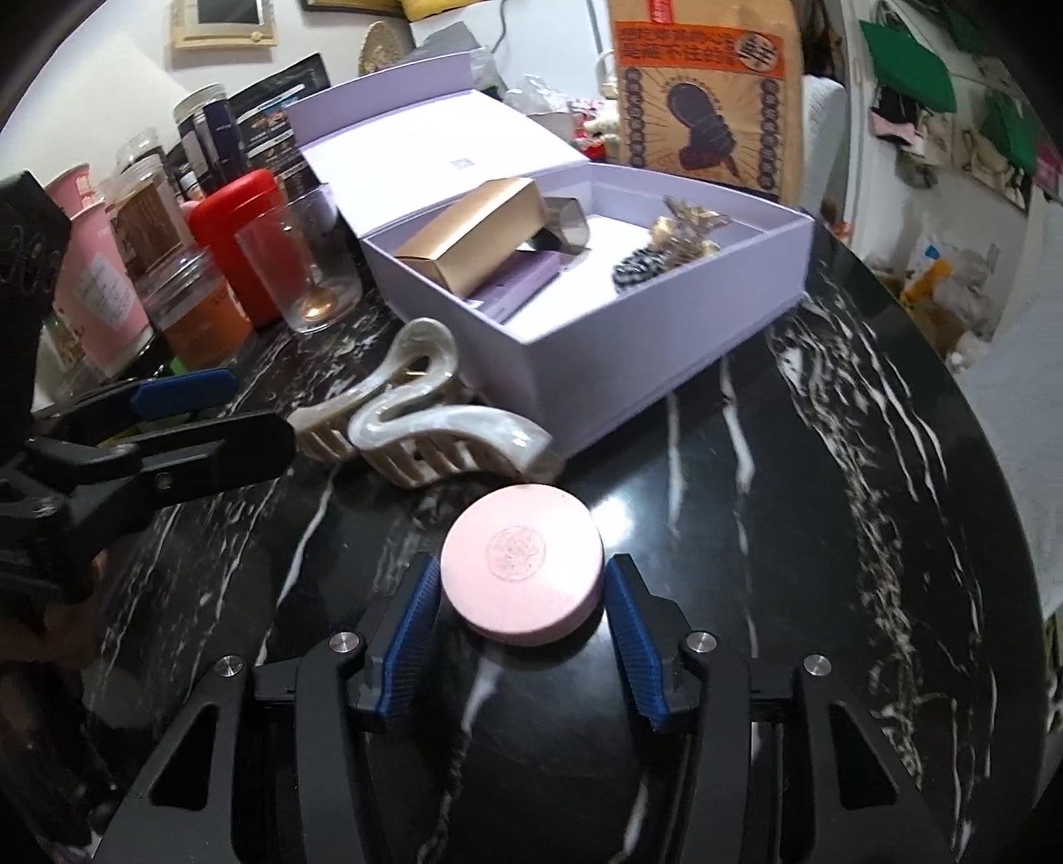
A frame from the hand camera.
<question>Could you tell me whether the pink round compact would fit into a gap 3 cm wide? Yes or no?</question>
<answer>No</answer>
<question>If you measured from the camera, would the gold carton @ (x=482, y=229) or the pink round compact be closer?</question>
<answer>The pink round compact</answer>
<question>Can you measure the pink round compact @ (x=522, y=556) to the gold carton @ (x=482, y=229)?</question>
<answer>19.3 cm</answer>
